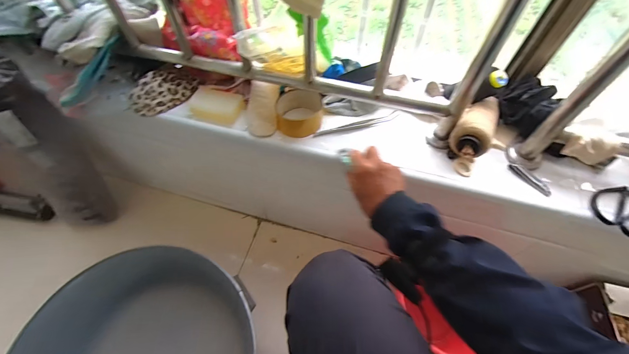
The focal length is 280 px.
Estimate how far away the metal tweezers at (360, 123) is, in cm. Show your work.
Opposite edges: (313, 137), (398, 114)
Actual span across the view ≈ 17.2 cm
Span in the image = √((398 − 313)² + (137 − 114)²) = 88 px
Distance from the camera = focal length × actual span / span in the image = 280 × 17.2 / 88 = 54.7 cm
